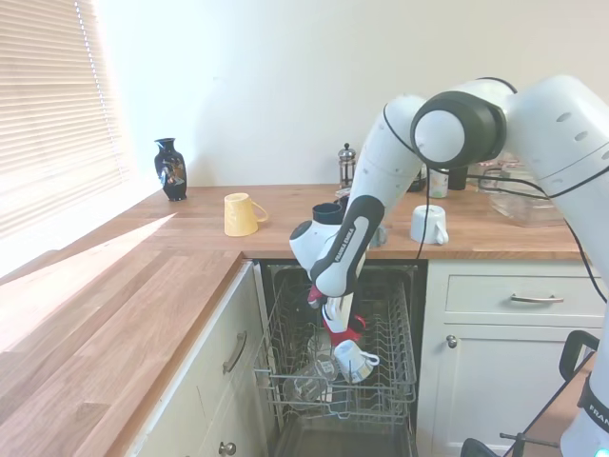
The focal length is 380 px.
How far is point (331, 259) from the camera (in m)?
0.746
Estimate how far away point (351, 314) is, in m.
0.971
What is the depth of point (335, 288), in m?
0.768
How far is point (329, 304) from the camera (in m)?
0.891
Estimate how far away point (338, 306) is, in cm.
90.9
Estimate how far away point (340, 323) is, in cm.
88.8
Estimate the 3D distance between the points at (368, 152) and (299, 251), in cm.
29.8
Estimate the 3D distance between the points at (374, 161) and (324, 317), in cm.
40.8
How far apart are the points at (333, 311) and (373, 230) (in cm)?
27.2
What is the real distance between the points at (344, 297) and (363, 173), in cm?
38.1
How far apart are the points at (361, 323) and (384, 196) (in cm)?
45.6
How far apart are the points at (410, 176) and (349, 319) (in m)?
0.464
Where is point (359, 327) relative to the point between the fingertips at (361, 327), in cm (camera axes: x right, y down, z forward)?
-0.7, -0.4, -1.6
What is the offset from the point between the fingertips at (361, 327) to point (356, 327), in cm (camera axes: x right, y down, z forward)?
-1.5, -0.4, -1.4
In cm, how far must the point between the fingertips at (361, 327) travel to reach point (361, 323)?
2.6
